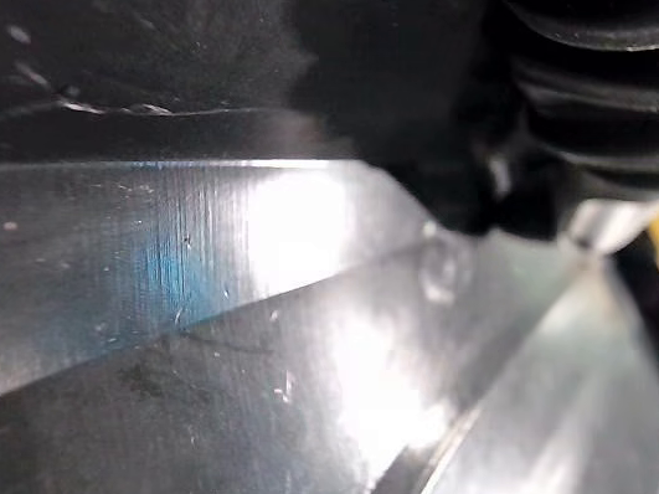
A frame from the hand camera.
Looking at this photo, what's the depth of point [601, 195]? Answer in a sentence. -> Along the camera's viewing axis, point [601, 195] is 14 cm out.
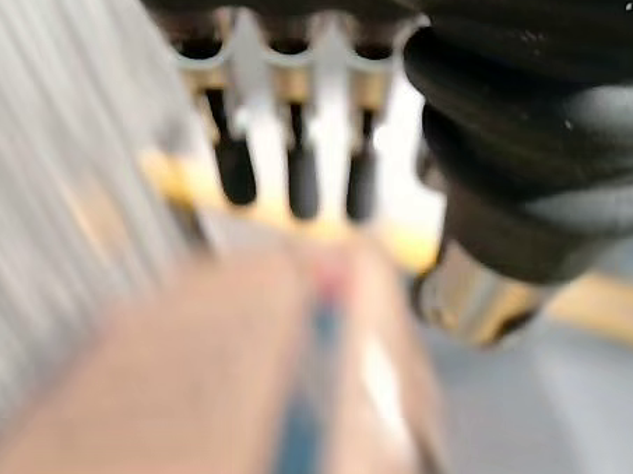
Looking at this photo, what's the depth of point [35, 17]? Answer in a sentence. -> Along the camera's viewing axis, point [35, 17] is 93 cm out.
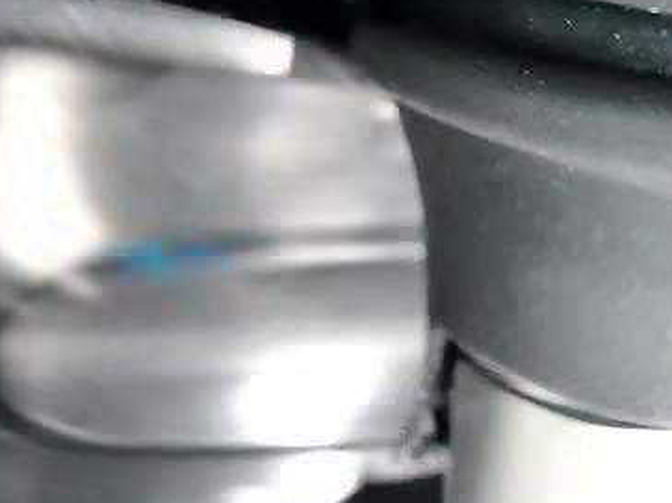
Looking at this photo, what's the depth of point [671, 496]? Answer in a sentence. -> Along the camera's viewing axis, point [671, 496] is 13 cm out.
